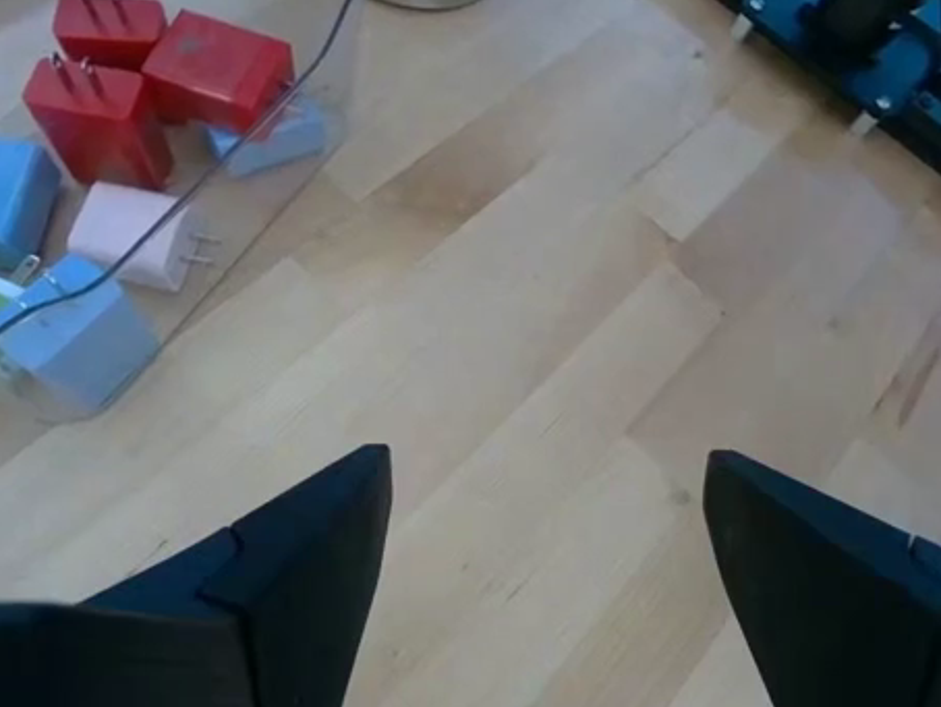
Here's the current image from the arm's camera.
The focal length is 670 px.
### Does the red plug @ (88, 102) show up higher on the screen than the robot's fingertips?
Yes.

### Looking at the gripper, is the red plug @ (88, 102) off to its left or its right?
Going by the photo, left.

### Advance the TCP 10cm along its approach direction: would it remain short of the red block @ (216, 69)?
Yes.

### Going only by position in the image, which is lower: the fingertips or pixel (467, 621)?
Pixel (467, 621) is lower in the image.

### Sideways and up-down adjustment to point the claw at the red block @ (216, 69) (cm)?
It needs 13.7cm to the left and 7.6cm up.

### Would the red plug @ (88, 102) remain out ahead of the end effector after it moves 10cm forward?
Yes.

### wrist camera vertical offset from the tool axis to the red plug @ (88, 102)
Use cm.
Target offset 6.2cm up.

